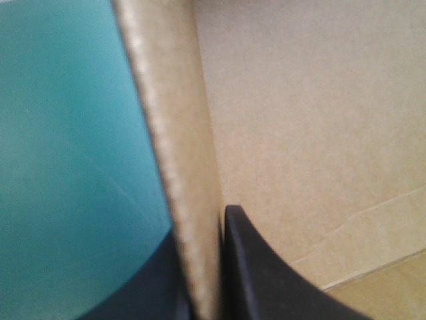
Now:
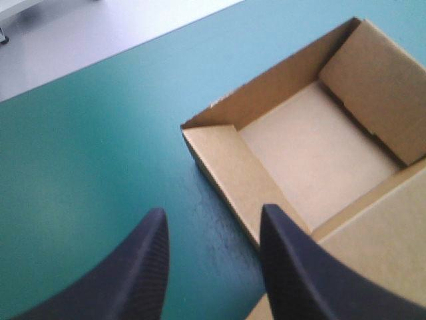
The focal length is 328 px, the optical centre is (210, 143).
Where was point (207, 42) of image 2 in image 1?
out of view
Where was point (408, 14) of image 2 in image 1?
out of view
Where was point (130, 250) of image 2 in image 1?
on the gripper
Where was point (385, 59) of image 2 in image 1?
out of view
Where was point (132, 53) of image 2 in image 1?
out of view
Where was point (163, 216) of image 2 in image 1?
on the gripper
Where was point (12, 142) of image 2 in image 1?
out of view
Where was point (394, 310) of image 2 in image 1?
on the gripper
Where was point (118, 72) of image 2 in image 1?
out of view
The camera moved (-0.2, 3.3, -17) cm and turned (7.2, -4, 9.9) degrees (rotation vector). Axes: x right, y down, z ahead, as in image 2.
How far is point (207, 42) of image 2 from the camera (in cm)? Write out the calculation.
In image 1: out of view, so can't triangulate
Depth: about 61.1 cm
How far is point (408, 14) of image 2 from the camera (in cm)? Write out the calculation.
In image 1: out of view, so can't triangulate
Depth: about 58.3 cm
